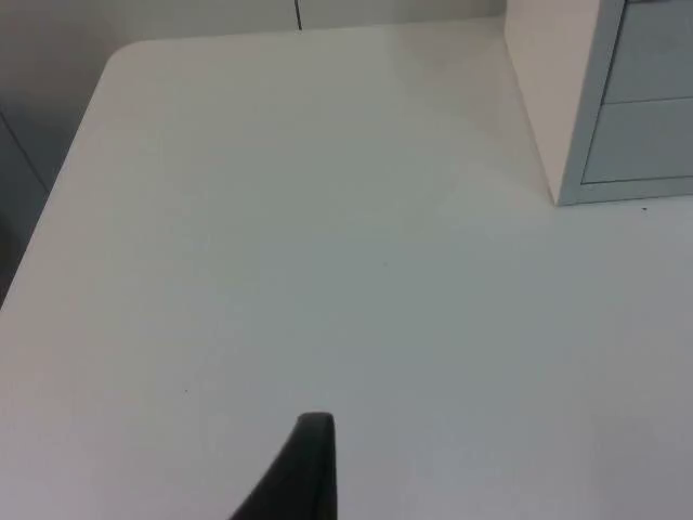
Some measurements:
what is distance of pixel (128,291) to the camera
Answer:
0.516m
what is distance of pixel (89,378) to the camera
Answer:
0.467m
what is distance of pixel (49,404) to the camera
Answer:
0.456m
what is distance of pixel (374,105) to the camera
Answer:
0.650m
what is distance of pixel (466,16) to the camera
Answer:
0.738m
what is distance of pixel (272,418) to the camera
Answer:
0.435m
